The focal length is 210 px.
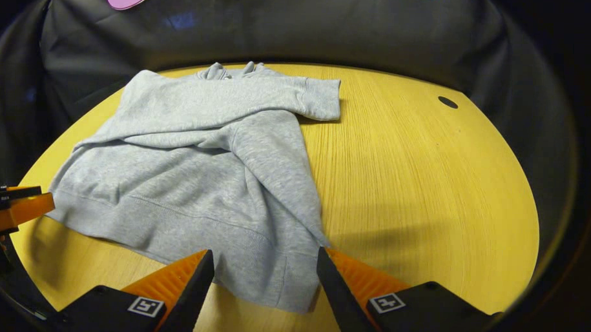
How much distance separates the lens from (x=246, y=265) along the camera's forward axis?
0.444 ft

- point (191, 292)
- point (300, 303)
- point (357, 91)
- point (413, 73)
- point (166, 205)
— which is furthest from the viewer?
point (413, 73)

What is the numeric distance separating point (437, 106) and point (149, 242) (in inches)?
21.96

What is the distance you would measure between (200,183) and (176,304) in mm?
145

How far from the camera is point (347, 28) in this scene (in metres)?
0.423

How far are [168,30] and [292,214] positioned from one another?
669 millimetres

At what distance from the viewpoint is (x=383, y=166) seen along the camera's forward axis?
0.745 feet

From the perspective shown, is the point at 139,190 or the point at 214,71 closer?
the point at 139,190

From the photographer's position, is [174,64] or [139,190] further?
[174,64]

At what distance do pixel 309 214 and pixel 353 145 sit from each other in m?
0.127

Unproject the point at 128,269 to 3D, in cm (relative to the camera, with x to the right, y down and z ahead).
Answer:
(-14.8, 11.1, 12.0)

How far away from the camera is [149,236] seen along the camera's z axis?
0.144 metres

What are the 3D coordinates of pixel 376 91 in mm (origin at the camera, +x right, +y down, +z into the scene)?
(176, -177, 391)

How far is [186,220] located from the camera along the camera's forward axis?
0.526 feet

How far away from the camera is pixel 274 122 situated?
0.791ft

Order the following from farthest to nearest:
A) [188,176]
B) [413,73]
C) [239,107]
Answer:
1. [413,73]
2. [239,107]
3. [188,176]

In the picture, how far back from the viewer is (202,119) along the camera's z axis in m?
0.253

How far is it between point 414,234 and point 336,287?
110 millimetres

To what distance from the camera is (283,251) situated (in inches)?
5.98

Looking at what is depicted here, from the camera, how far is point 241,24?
1.399 feet

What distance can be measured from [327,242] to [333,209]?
0.038 meters

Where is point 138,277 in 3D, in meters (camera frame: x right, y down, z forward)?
(-0.132, 0.113, 0.117)

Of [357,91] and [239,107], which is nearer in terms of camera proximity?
[239,107]
